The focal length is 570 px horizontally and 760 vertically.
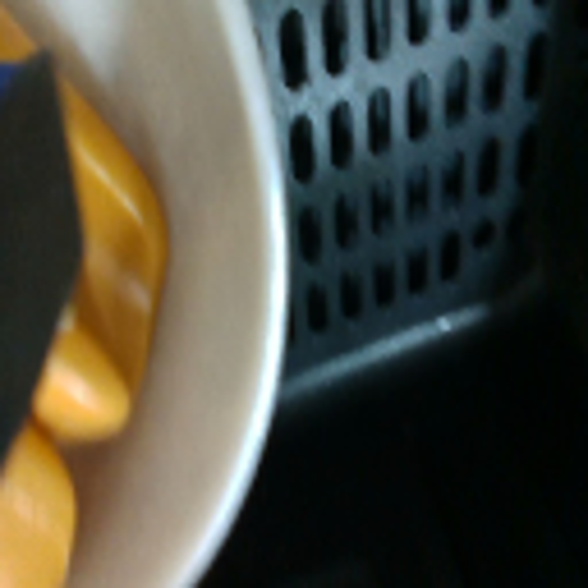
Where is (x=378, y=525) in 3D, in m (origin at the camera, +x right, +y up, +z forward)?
(0.030, -0.062, 0.202)

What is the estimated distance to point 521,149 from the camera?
17.7 centimetres

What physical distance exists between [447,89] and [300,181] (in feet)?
0.15

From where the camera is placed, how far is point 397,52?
15.5 centimetres

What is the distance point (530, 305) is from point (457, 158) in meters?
0.06

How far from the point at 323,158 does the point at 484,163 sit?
52mm

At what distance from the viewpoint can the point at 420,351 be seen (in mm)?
197

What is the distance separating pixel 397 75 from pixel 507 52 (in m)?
0.03

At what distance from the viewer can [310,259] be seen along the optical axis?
0.568ft

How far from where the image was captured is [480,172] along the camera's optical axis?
17.6 cm

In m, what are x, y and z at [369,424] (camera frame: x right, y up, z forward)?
(0.026, -0.035, 0.200)

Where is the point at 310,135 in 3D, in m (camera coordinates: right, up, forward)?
(0.004, 0.034, 0.163)

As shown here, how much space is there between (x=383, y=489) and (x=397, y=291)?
5.6cm

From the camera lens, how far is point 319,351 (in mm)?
187

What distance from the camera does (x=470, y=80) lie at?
0.16 meters

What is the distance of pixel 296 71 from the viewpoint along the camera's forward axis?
0.517 feet

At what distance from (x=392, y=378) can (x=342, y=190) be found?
0.06 m

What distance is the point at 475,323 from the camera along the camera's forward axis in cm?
19.8
